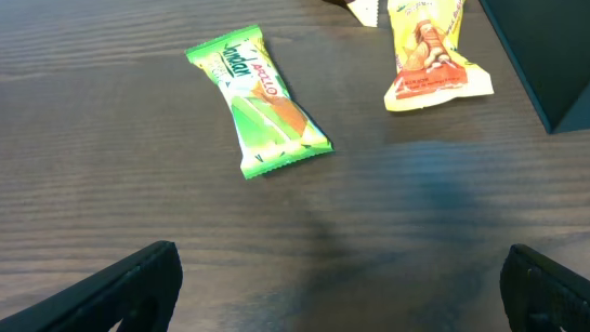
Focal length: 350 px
Are the gripper fingertips closer than 6.6 cm to the green packet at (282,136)?
[A] No [B] Yes
A
